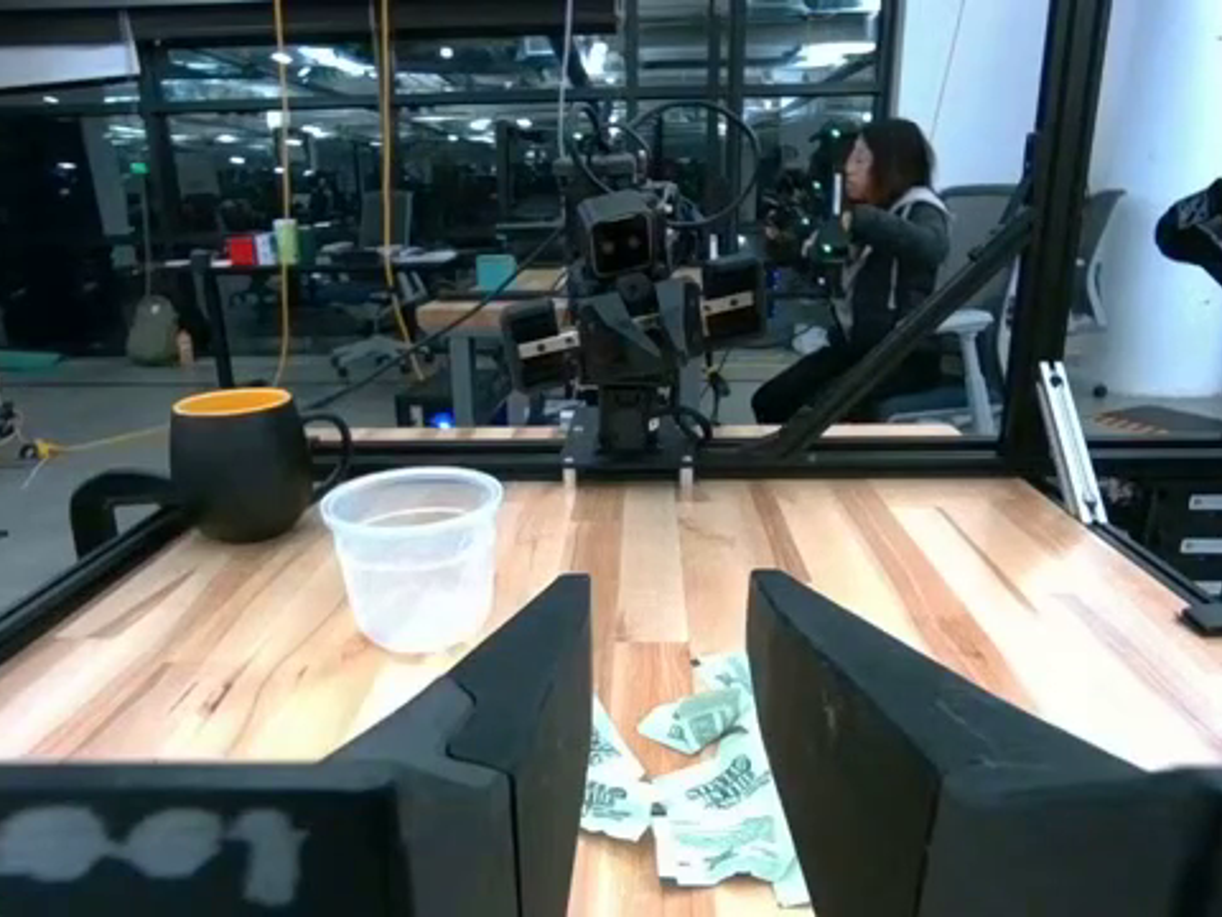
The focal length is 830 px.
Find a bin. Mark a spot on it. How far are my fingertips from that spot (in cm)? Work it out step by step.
Where the fingertips would meet: pixel (680, 611), depth ≈ 11.0 cm
Bin: pixel (421, 554), depth ≈ 45.3 cm
Ahead = object depth − fingertip depth = 45.3 − 11.0 = 34.3 cm
Right of the fingertips ≈ -11.0 cm
Down from the fingertips ≈ 2.9 cm
Straight-line distance = √(ahead² + right² + down²) = √(34.3² + (-11.0)² + 2.9²) = 36.1 cm
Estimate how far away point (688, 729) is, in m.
0.41
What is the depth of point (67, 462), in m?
3.80
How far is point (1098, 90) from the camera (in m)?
0.68
